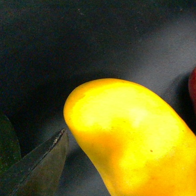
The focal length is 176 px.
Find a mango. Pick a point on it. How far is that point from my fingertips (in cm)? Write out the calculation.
Where the fingertips would meet: pixel (135, 131), depth ≈ 10.0 cm
Mango: pixel (135, 148), depth ≈ 9.1 cm
Forward = object depth - fingertip depth = 9.1 - 10.0 = -0.9 cm
Right of the fingertips ≈ -0.1 cm
Down from the fingertips ≈ 0.7 cm
Total distance = sqrt(forward^2 + right^2 + down^2) = sqrt((-0.9)^2 + (-0.1)^2 + 0.7^2) = 1.1 cm
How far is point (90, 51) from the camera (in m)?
0.159
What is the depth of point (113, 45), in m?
0.161
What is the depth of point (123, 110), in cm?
9.8
